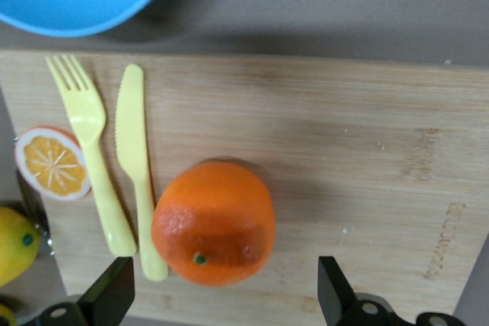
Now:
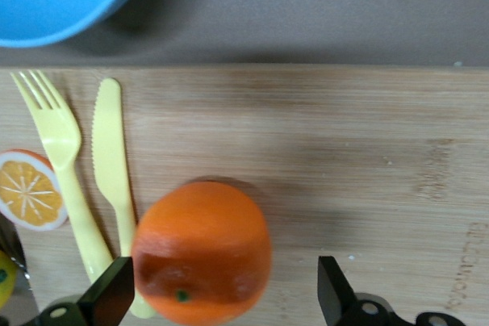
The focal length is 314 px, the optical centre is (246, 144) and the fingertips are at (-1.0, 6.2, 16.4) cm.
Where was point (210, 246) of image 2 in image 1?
[225, 218]
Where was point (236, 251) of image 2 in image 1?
[246, 223]
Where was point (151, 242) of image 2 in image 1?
[172, 213]
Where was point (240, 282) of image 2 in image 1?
[247, 250]
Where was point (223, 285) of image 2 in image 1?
[234, 251]
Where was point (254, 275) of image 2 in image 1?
[261, 243]
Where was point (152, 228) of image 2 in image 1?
[172, 201]
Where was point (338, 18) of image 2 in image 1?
[343, 17]
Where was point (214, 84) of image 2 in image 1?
[229, 72]
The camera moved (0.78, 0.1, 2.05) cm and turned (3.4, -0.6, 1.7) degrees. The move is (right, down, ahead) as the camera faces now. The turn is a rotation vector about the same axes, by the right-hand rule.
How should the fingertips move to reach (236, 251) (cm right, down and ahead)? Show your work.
Match in image 1: (246, 223)
Lens distortion: small
With the camera's turn undone = (246, 223) rotated by (-3.4, 0.6, -1.7) degrees = (252, 243)
Disparity in x = 252 - 236 = 16 px
Pixels from centre = 252 - 246 = 6 px
Depth = (focal length * move right - pixels from centre * move ahead) / disparity = (314 * 0.78 - 6 * 2.05) / 16 = (244.92 - 12.3) / 16 = 232.62 / 16 = 14.5 cm
Right of the camera = (x - centre x) * depth / focal length = (236 - 246) * 14.5 / 314 = -0.5 cm
Down from the camera = (y - centre y) * depth / focal length = (251 - 144) * 14.5 / 314 = 4.9 cm
Offset = (right, down, depth) - fingertips = (-0.5, 4.9, 14.5) - (-1.0, 6.2, 16.4) = (0.5, -1.3, -1.9) cm
Between the fingers? maybe
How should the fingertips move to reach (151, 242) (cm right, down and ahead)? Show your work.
Match in image 1: (172, 213)
Lens distortion: small
With the camera's turn undone = (172, 213) rotated by (-3.4, 0.6, -1.7) degrees = (177, 235)
Disparity in x = 177 - 151 = 26 px
Pixels from centre = 177 - 246 = -69 px
Depth = (focal length * move right - pixels from centre * move ahead) / disparity = (314 * 0.78 - (-69) * 2.05) / 26 = (244.92 - (-141.45)) / 26 = 386.37 / 26 = 14.9 cm
Right of the camera = (x - centre x) * depth / focal length = (151 - 246) * 14.9 / 314 = -4.5 cm
Down from the camera = (y - centre y) * depth / focal length = (242 - 144) * 14.9 / 314 = 4.7 cm
Offset = (right, down, depth) - fingertips = (-4.5, 4.7, 14.9) - (-1.0, 6.2, 16.4) = (-3.5, -1.5, -1.5) cm
Between the fingers? maybe
